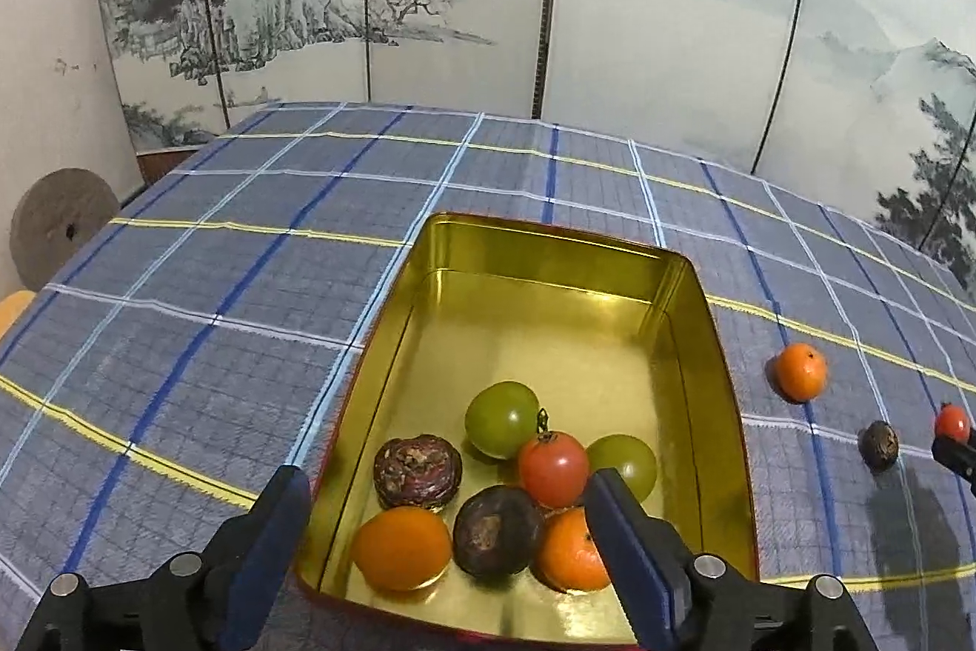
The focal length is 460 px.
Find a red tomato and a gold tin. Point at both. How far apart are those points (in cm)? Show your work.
Red tomato: pixel (553, 469), depth ~ 17.9 cm
Gold tin: pixel (716, 364), depth ~ 21.1 cm
Difference across the image ~ 10.8 cm
Depth difference = 21.1 - 17.9 = 3.2 cm
Distance = sqrt(difference across the image**2 + depth difference**2) = sqrt(10.8**2 + 3.2**2) = 11.3 cm
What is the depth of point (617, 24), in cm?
65.7
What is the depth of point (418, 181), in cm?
41.9
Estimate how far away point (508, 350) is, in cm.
27.2
